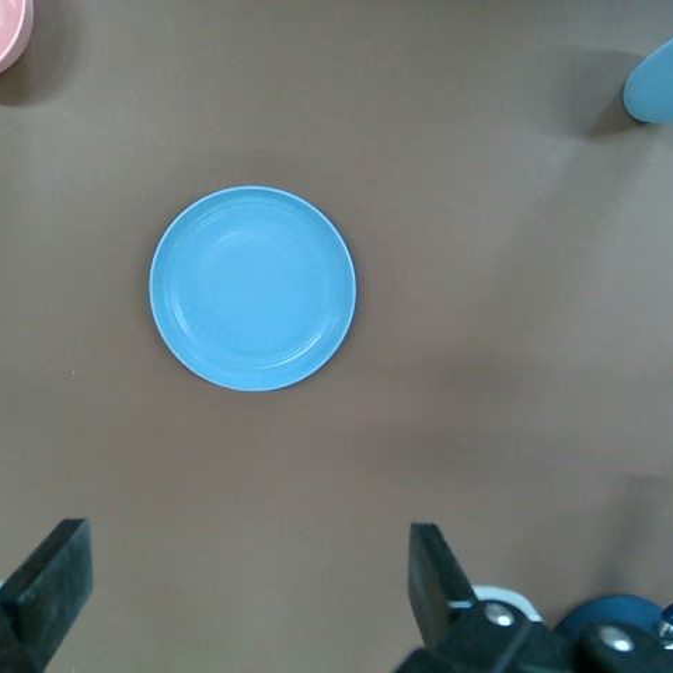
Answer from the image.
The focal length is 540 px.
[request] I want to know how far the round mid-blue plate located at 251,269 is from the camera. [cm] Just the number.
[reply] 53.8
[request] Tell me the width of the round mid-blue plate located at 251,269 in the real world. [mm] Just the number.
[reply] 200
